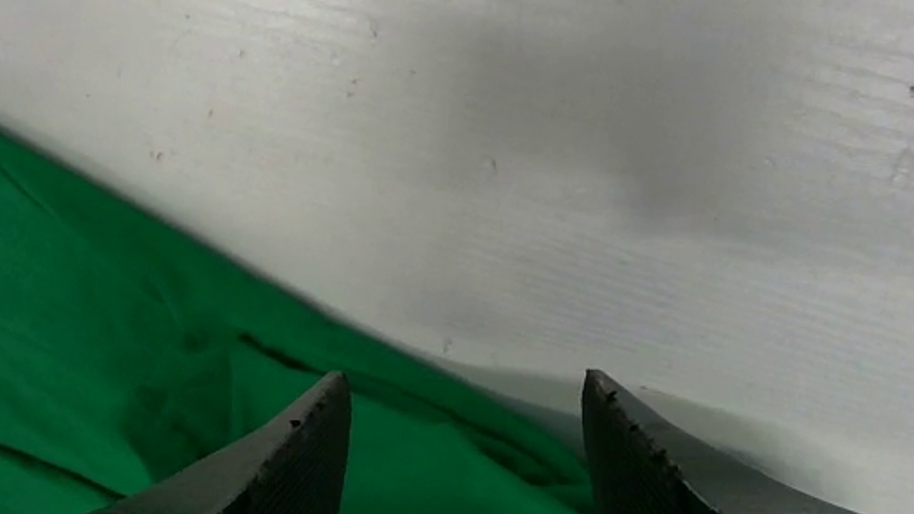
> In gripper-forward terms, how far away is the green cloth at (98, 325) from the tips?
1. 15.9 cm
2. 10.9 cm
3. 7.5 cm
3
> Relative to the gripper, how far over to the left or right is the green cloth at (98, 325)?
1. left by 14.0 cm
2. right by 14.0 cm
1
